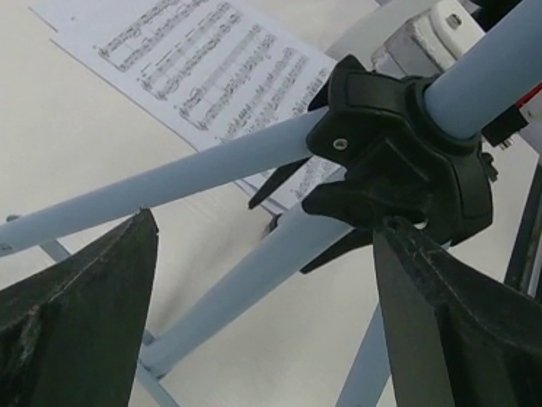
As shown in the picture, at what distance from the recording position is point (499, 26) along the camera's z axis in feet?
0.49

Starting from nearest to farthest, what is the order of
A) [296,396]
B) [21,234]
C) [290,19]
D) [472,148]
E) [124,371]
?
[124,371] → [472,148] → [21,234] → [296,396] → [290,19]

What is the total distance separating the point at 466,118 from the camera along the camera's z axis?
15.7 centimetres

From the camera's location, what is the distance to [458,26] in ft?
0.67

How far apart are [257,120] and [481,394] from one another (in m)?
0.49

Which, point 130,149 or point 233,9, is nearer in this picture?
point 130,149

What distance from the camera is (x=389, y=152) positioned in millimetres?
160

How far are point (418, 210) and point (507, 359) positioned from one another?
101 mm

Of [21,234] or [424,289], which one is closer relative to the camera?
[424,289]

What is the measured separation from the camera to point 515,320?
0.08 metres

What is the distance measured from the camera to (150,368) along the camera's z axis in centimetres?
34.7

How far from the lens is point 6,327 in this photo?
0.260 ft

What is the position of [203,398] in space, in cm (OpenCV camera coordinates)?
(-4.5, 13.0, 39.4)

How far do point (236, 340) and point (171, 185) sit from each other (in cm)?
25.1

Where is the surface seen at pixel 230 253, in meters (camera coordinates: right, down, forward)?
(-0.031, 0.039, 0.460)

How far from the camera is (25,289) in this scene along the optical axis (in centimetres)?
9.8

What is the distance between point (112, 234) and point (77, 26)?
423 mm

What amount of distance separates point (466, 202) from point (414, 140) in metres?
0.02

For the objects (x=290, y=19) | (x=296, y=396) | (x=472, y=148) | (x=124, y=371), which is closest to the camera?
(x=124, y=371)

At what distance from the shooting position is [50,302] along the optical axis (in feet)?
0.29

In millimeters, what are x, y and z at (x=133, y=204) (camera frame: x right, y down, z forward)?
(-50, 0, 209)

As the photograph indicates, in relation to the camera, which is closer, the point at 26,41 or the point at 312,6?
the point at 26,41
